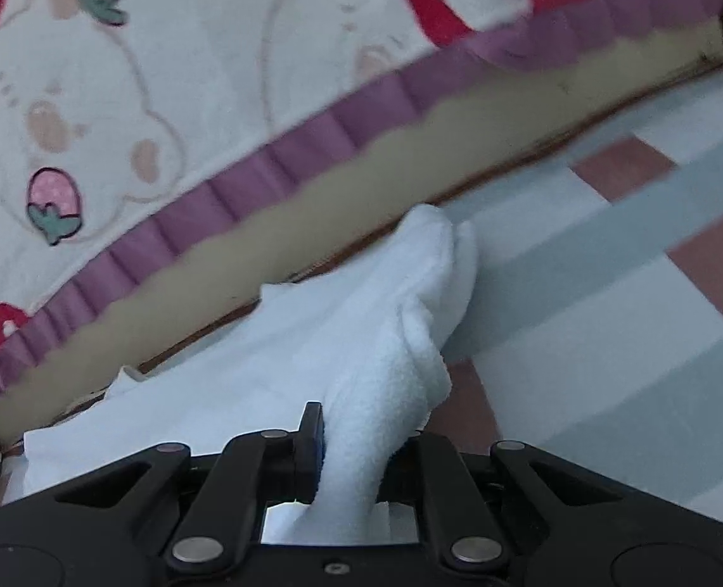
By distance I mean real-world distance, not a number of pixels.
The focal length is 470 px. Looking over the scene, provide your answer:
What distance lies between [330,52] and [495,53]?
0.123 m

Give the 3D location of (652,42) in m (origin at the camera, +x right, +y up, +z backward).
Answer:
(0.266, 0.228, -0.324)

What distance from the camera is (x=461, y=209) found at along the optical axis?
0.376m

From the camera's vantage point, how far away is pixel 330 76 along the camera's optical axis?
332mm

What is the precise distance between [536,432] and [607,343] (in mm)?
63

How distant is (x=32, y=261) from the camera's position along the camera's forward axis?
394mm

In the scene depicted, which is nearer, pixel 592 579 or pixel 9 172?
pixel 592 579

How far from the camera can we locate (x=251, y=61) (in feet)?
1.050

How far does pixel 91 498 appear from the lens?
0.067 meters

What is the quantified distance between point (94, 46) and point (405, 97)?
25.1 centimetres

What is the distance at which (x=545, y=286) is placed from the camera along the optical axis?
0.923 feet

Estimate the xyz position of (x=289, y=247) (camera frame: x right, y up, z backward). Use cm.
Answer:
(-6.4, 4.1, -42.1)

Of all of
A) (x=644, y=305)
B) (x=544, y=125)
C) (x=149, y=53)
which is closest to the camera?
(x=644, y=305)

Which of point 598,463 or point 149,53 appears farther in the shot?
point 149,53

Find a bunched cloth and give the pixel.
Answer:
(376, 336)

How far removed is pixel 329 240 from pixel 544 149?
20.7cm

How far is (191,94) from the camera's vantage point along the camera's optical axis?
32.9 centimetres

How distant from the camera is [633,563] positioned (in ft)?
0.162
